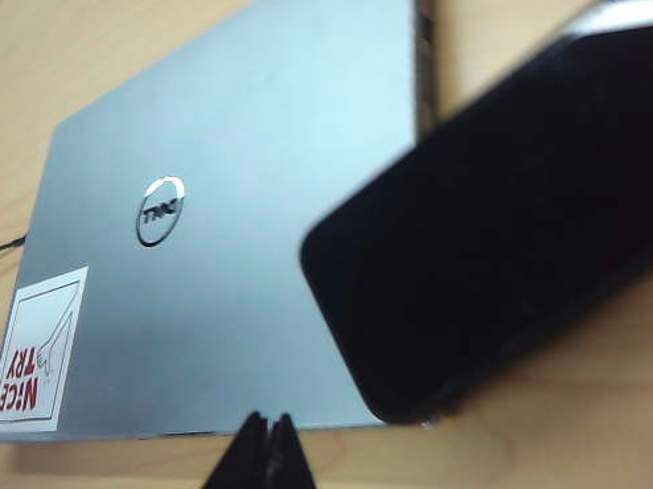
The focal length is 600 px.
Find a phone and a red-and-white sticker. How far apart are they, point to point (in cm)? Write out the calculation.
Phone: at (599, 160), depth ≈ 17.7 cm
Red-and-white sticker: at (46, 307), depth ≈ 37.1 cm
Offset across the image ≈ 26.3 cm
Depth offset = 37.1 - 17.7 = 19.4 cm
Distance = sqrt(offset across the image^2 + depth offset^2) = sqrt(26.3^2 + 19.4^2) = 32.7 cm
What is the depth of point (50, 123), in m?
0.535
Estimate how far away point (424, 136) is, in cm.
21.0
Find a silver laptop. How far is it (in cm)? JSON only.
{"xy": [167, 319], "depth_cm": 28.7}
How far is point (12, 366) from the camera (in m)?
0.374
